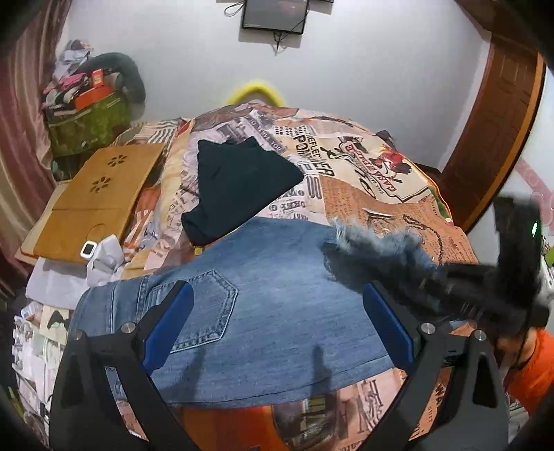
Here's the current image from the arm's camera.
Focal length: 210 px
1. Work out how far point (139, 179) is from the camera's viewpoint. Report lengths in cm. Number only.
51.0
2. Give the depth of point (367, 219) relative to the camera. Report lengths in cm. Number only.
41.0
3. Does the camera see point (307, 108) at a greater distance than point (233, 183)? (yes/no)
yes
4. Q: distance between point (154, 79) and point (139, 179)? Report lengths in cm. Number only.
117.0
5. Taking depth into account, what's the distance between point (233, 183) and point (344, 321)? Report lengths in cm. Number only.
36.4
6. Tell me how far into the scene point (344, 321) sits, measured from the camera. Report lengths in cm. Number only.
19.5
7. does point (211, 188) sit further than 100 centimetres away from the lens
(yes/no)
no
